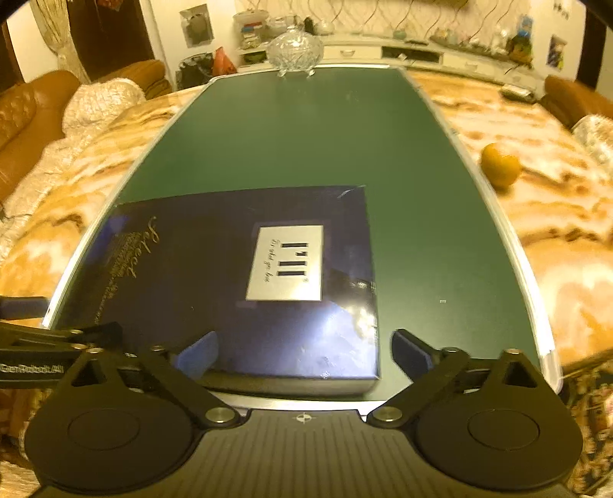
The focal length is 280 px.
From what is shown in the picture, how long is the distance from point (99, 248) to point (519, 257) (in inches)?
17.44

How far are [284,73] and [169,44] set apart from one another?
193.9 centimetres

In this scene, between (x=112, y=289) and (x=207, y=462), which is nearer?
(x=207, y=462)

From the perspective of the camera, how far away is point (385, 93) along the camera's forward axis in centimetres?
52.9

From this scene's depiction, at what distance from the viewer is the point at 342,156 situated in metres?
0.380

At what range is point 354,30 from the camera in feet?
5.352

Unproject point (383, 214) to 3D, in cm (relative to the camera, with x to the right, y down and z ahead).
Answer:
(8.8, -5.5, 30.7)

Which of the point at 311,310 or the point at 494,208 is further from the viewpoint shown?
the point at 494,208

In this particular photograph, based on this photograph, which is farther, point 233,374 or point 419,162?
point 419,162

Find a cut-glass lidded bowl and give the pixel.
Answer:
[295, 52]

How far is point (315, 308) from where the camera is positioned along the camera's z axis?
18.0 cm

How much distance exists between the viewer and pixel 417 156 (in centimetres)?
37.1

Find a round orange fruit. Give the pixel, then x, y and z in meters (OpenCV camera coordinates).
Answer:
(500, 165), at (0.265, -0.133, 0.303)

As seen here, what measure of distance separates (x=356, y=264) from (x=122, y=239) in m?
0.217

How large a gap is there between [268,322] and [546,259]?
337 mm

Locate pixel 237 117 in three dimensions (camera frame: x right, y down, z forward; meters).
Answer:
(-0.132, -0.292, 0.506)

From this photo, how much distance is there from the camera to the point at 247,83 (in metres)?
0.649

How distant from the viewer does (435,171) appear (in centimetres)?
34.7

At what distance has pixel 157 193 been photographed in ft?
1.246
